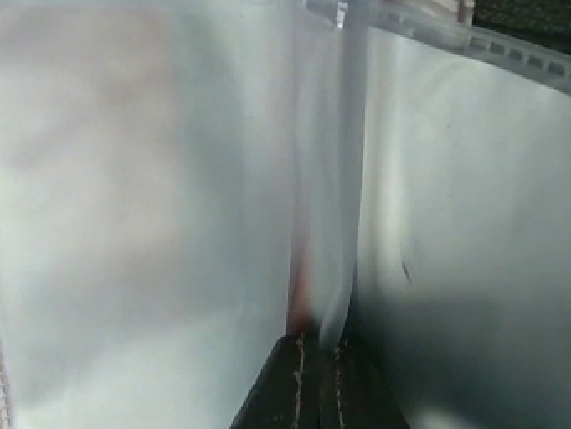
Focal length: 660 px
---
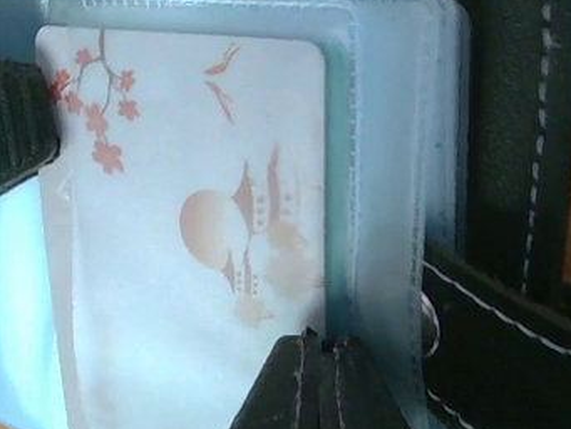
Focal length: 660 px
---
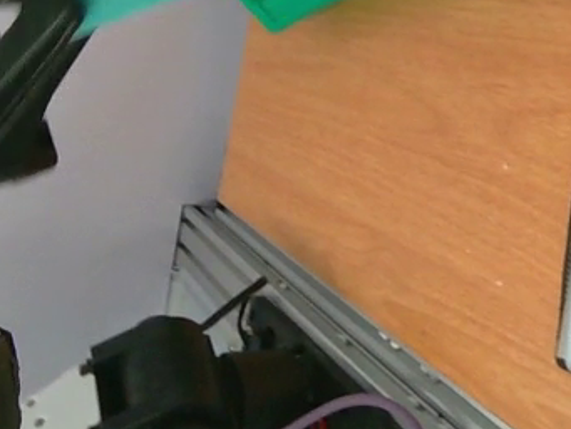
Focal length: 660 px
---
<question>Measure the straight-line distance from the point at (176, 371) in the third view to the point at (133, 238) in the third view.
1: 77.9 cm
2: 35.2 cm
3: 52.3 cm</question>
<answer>2</answer>
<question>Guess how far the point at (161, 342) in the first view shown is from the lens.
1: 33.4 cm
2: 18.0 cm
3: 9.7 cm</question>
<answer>3</answer>
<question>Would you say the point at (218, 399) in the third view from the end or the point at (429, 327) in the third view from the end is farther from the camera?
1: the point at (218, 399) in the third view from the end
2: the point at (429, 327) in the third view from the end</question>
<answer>1</answer>
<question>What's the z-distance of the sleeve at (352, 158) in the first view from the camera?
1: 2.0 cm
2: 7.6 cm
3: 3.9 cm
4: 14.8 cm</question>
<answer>2</answer>
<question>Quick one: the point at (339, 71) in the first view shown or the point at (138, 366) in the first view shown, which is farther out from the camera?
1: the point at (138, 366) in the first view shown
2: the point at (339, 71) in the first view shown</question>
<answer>1</answer>
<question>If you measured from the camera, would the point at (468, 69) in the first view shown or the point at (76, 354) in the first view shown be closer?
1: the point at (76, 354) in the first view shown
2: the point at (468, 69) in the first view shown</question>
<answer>2</answer>
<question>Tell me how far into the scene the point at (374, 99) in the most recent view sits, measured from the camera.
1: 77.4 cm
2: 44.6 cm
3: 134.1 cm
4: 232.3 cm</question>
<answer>2</answer>
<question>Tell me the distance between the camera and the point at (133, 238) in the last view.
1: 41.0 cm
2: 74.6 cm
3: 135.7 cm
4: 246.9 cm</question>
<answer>2</answer>
